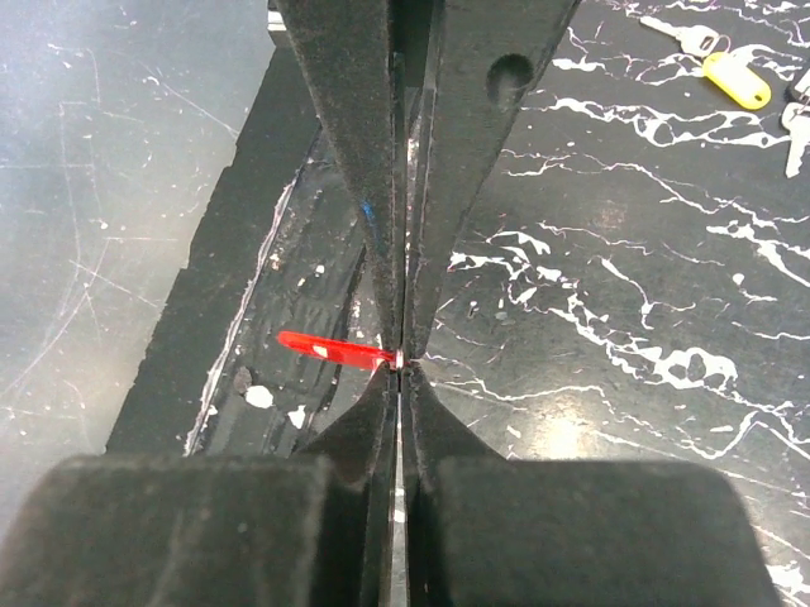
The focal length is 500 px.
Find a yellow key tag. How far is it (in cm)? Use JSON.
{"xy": [724, 68], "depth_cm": 32.8}
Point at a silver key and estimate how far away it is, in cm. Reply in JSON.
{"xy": [699, 41], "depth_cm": 34.0}
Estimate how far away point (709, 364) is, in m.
0.285
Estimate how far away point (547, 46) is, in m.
0.081
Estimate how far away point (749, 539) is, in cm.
3.1
